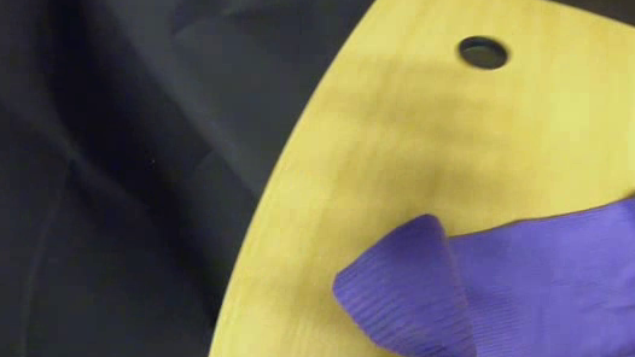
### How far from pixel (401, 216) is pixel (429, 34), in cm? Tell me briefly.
Around 22.9 centimetres, point to point.

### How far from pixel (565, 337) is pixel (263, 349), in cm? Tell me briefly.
Around 22.8 centimetres, point to point.

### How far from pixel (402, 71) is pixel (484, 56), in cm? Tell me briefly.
Around 8.5 centimetres, point to point.

